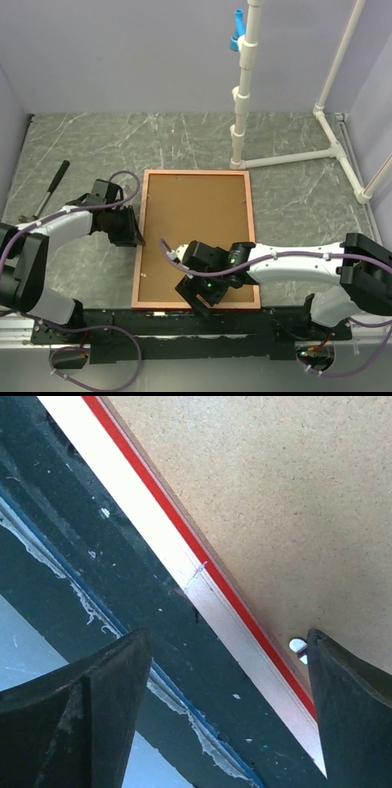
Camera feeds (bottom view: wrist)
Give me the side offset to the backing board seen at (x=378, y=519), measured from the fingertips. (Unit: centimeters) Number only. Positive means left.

-5.3

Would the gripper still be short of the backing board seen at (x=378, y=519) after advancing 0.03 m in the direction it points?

no

